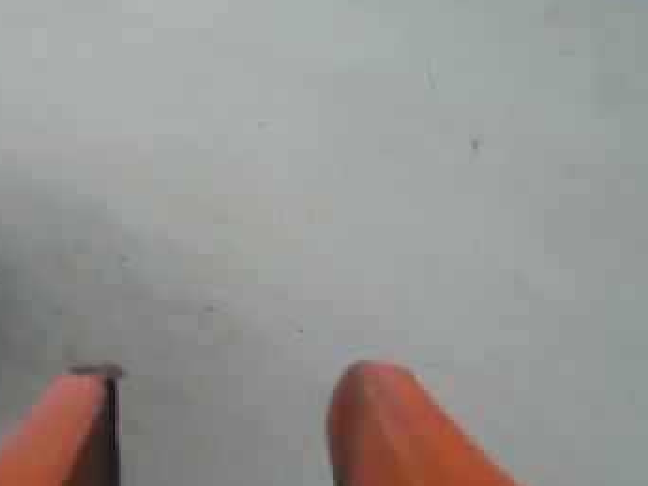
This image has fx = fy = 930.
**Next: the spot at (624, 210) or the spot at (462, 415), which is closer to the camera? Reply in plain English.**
In this photo, of the spot at (624, 210) and the spot at (462, 415), the one closer to the camera is the spot at (462, 415).

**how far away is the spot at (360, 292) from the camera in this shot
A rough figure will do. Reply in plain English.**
The camera sees the spot at (360, 292) at a depth of 0.52 m.

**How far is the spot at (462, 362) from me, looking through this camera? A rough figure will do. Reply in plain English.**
The distance from the camera to the spot at (462, 362) is 0.50 m.

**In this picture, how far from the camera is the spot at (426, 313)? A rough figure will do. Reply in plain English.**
Along the camera's viewing axis, the spot at (426, 313) is 0.52 m out.

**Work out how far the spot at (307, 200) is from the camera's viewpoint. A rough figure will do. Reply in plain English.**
From where the picture was taken, the spot at (307, 200) is about 0.54 m away.

